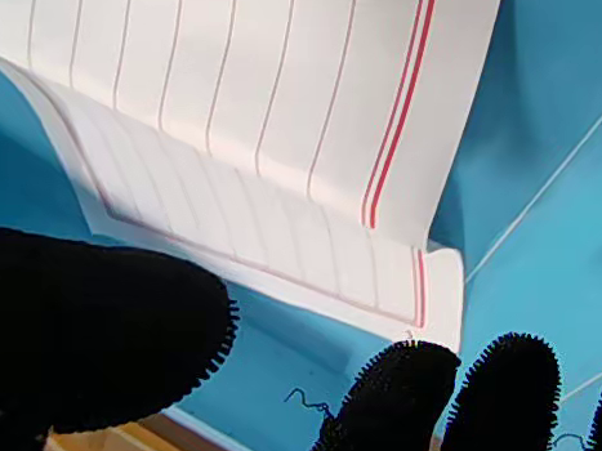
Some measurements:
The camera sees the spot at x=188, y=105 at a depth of 22.4 cm.
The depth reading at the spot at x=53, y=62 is 24.5 cm.
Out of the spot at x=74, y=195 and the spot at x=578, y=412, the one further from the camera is the spot at x=74, y=195.
